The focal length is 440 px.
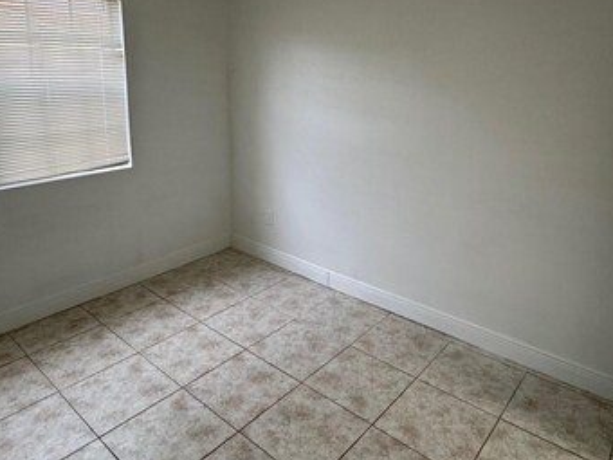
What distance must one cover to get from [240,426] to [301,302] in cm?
113

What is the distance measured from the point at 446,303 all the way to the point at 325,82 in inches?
64.9

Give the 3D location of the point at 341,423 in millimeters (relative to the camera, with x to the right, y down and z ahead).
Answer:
(164, 850, 2245)

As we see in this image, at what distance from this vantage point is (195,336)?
2.86 m

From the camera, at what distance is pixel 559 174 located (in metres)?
2.21

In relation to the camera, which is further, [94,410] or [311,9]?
[311,9]

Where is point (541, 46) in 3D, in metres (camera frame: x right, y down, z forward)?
(1.18, -0.93, 2.07)

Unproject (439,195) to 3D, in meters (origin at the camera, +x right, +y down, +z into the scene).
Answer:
(0.80, -0.24, 2.66)

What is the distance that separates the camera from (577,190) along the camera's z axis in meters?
2.18

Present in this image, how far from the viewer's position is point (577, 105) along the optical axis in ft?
6.74

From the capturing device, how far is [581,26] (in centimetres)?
194

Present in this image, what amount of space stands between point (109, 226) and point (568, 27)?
3.10m

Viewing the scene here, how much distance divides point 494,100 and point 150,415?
2.34 metres

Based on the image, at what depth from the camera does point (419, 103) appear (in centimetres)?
257

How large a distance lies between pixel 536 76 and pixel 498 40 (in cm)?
27

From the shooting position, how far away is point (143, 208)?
3.38 metres

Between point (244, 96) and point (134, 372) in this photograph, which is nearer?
point (134, 372)

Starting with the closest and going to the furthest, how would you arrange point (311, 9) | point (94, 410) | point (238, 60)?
point (94, 410), point (311, 9), point (238, 60)

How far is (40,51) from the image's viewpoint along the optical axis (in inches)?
101

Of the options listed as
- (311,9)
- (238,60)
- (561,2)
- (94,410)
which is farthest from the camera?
(238,60)

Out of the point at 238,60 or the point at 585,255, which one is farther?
the point at 238,60

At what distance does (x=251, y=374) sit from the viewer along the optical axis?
8.35 feet

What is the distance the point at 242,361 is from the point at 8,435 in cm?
109
